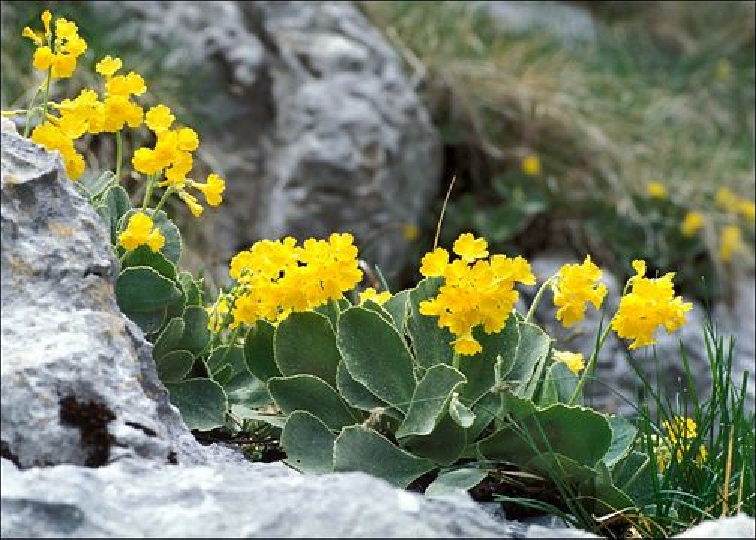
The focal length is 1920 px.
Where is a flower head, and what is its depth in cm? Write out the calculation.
Position in the image: (473, 290)
Edge pixels: (452, 344), (485, 240)
Size in pixels = √((485 − 452)² + (344 − 240)²) = 109 px
True size ≈ 5.2 cm
Distance = focal length × true size / size in pixels = 1920 × 5.2 / 109 = 91.6 cm
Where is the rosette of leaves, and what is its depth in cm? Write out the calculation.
Position in the image: (431, 399)
Edge pixels: (248, 357), (629, 447)
Size in pixels = √((629 − 248)² + (447 − 357)²) = 391 px
True size ≈ 19.2 cm
Distance = focal length × true size / size in pixels = 1920 × 19.2 / 391 = 94.3 cm
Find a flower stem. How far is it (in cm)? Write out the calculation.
Position in the image: (590, 365)
Edge pixels: (570, 404), (609, 323)
Size in pixels = √((609 − 570)² + (404 − 323)²) = 90 px
True size ≈ 4.4 cm
Distance = focal length × true size / size in pixels = 1920 × 4.4 / 90 = 93.9 cm
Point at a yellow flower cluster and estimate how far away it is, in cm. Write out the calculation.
Position in the image: (293, 276)
Edge pixels: (239, 293), (357, 257)
Size in pixels = √((357 − 239)² + (293 − 257)²) = 123 px
True size ≈ 6.1 cm
Distance = focal length × true size / size in pixels = 1920 × 6.1 / 123 = 95.2 cm
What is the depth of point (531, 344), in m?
0.968
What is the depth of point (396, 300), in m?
1.014
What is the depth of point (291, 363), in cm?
97.0
